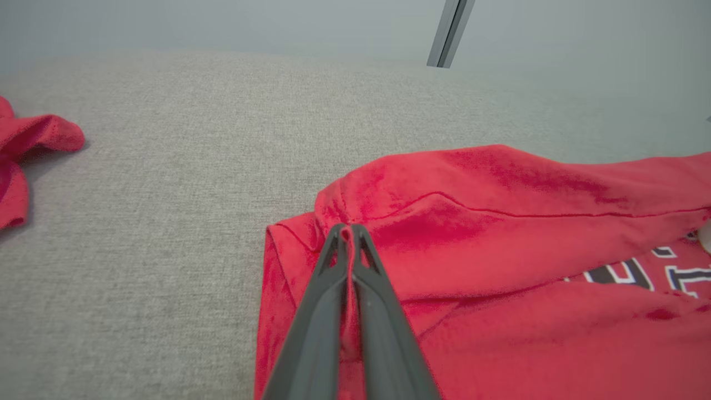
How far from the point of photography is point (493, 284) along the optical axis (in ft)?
0.417

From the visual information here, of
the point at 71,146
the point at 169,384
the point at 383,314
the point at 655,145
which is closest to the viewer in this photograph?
the point at 383,314

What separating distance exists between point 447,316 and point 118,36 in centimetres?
73.8

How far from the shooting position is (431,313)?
0.394ft

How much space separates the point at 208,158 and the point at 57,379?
12.8cm

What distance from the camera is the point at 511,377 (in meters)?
0.111

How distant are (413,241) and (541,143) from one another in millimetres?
189

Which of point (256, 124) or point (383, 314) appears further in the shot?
point (256, 124)

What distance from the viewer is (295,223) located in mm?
136

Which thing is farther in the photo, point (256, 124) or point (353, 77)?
point (353, 77)

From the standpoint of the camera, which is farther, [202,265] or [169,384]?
[202,265]

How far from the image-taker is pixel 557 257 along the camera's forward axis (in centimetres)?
14.5

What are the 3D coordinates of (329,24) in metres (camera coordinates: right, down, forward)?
(-0.051, -0.384, 0.542)

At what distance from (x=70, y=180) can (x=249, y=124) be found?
4.40 inches

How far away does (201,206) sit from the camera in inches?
5.87

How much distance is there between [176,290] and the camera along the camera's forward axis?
0.396 ft

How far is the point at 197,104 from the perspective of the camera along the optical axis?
8.52 inches

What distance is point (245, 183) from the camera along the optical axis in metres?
0.163

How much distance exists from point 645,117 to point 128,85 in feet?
2.020

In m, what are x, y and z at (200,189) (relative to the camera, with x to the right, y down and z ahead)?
(-0.090, -0.014, 0.157)

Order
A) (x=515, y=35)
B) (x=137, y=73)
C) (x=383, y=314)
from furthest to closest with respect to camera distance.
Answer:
(x=515, y=35), (x=137, y=73), (x=383, y=314)

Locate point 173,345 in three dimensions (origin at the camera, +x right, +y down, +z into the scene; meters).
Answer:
(-0.074, 0.054, 0.108)

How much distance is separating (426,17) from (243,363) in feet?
2.239
